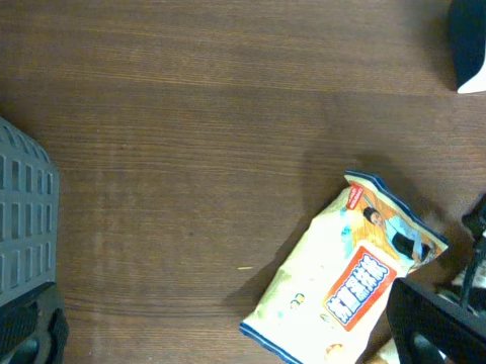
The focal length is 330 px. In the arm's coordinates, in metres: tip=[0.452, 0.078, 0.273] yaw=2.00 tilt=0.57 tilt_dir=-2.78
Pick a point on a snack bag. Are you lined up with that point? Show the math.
Snack bag: at (367, 243)
Where the gripper would land: (216, 240)
Gap right in the image ≈ 0.157 m
Gap up in the image ≈ 0.001 m
Image right, in the arm's axes = (cos(yaw), sin(yaw)) = (cos(2.00), sin(2.00)) = (-0.416, 0.909)
Image up, in the arm's axes = (-sin(yaw), cos(yaw)) = (-0.909, -0.416)
Move = gap right * image right + gap up * image up = 0.157 * (-0.416, 0.909) + 0.001 * (-0.909, -0.416) = (-0.066, 0.142) m
New position = tip + move = (0.452, 0.078) + (-0.066, 0.142) = (0.386, 0.220) m
Distance to move = sqrt((-0.066)^2 + 0.142^2) = 0.157 m
Lined up (within 0.02 m)? 0.157 >= 0.02, so no
